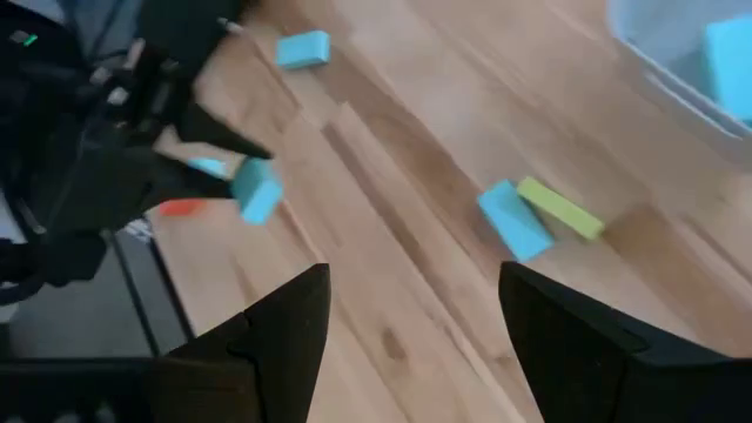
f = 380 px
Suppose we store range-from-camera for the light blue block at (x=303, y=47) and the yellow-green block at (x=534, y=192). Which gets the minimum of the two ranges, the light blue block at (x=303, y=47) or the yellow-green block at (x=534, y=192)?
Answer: The yellow-green block
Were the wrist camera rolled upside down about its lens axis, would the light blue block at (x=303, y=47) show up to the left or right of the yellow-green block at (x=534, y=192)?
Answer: Right
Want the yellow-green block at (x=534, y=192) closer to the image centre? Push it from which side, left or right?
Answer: Right
